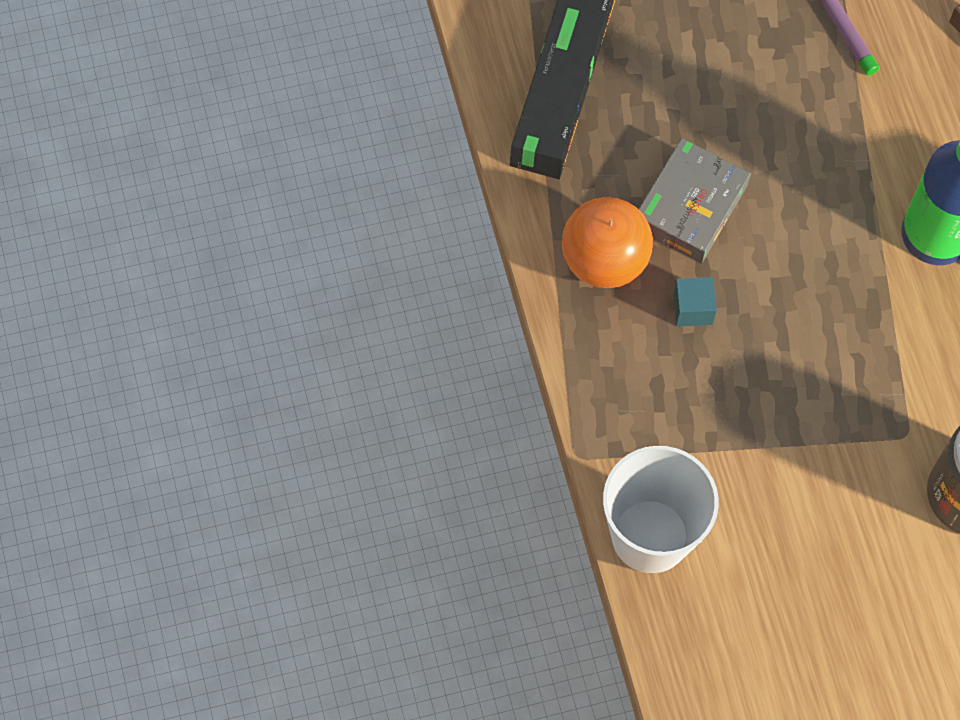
The real-world distance between the surface at [705, 534] and the block located at [694, 301] is approximately twenty-three centimetres.
The real-world distance between the cup located at [658, 507] and the surface at [302, 357] is approximately eighty-three centimetres.
The real-world distance between the surface at [576, 122] and the box located at [693, 199] is approximately thirteen centimetres.
The real-world distance between the surface at [312, 478] and the surface at [568, 170] is approximately sixty-nine centimetres.
The real-world distance between the surface at [98, 239] and the surface at [663, 113] is approximately eighty-nine centimetres.
